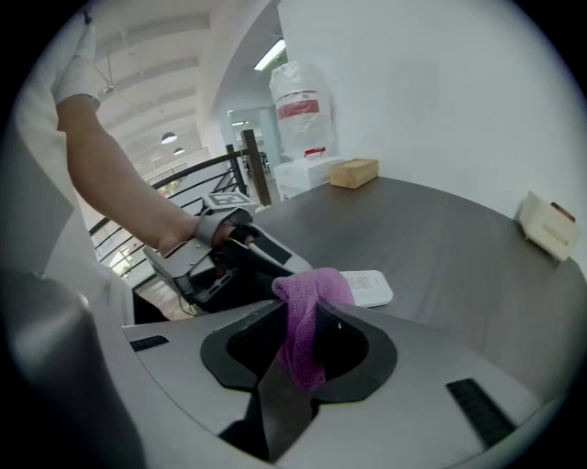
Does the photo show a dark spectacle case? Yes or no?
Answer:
No
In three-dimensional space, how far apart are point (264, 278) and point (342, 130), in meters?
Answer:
~0.75 m
